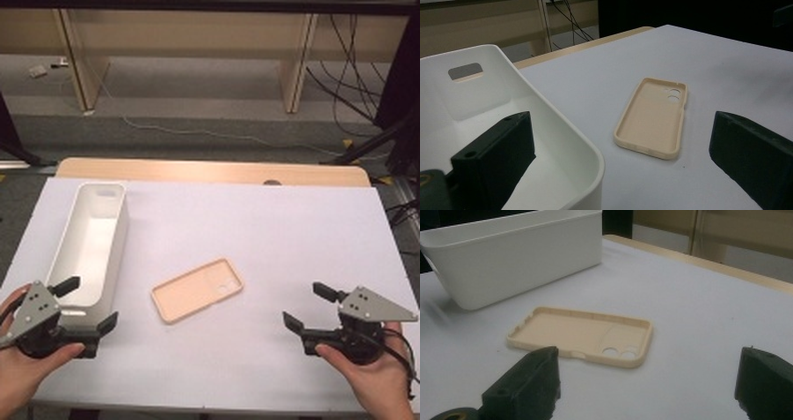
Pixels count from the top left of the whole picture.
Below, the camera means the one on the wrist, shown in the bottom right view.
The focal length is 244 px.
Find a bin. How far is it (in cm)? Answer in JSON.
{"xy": [518, 257], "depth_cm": 35.2}
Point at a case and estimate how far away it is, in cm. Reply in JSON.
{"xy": [580, 333], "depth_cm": 30.3}
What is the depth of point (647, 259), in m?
0.491
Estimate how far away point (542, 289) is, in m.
0.395
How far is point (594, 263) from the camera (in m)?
0.459
